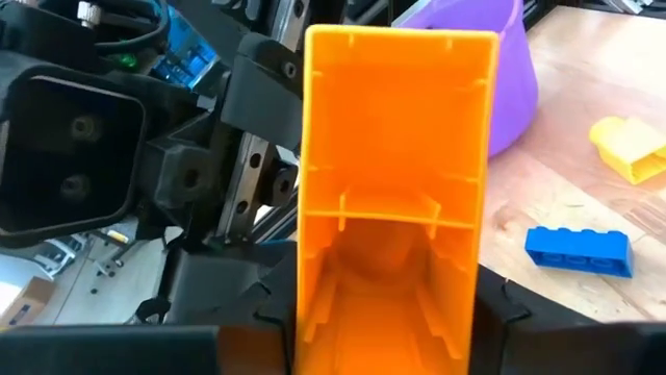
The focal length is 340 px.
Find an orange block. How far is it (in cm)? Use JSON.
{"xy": [417, 265], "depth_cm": 9.8}
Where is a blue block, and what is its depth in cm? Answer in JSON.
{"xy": [586, 250], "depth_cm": 24.3}
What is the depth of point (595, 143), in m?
0.290
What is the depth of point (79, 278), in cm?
453.4
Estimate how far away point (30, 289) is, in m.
4.499
